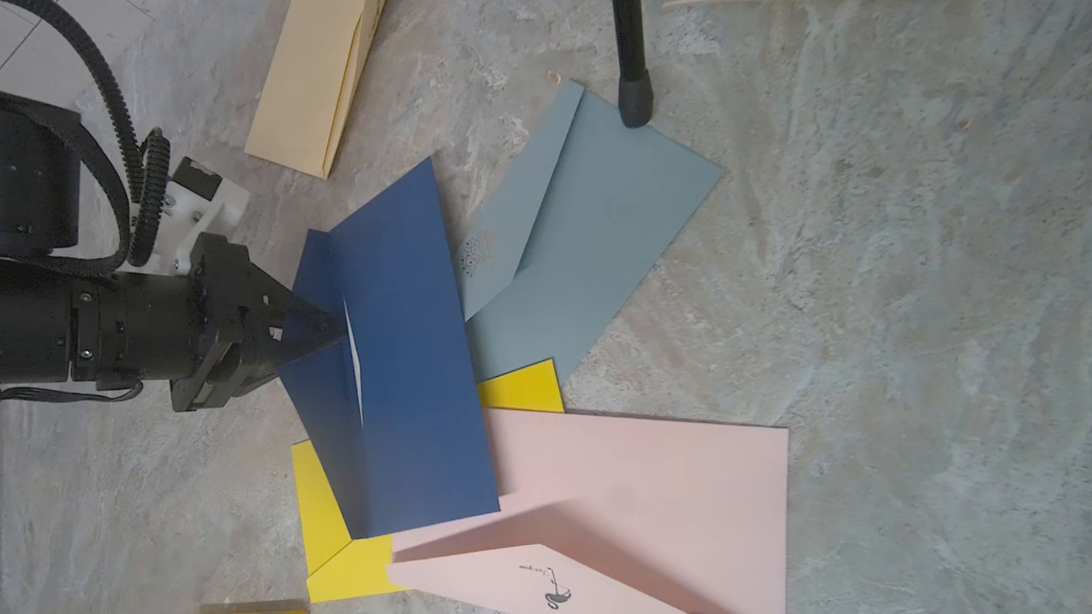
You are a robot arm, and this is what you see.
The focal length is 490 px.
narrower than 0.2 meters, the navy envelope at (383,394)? yep
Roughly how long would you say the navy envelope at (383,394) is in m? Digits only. 0.221
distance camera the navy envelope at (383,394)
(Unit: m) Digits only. 0.347
